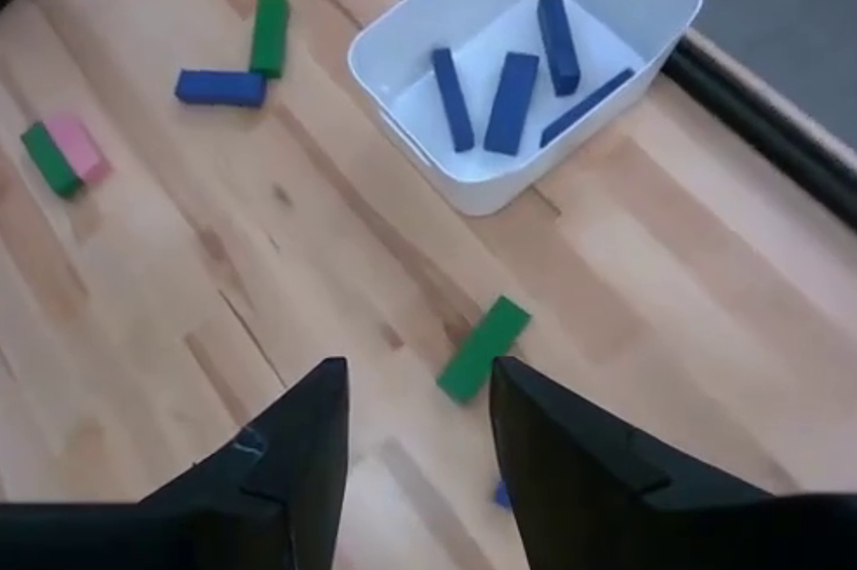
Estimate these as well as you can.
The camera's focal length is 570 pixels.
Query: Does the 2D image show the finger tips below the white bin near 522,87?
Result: Yes.
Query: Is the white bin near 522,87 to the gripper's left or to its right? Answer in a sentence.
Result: It's right for the white bin near 522,87.
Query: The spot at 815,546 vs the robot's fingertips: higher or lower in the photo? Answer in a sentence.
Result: The spot at 815,546 is lower in the photo.
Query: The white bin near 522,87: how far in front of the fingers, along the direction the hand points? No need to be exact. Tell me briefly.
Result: Still 339 mm.
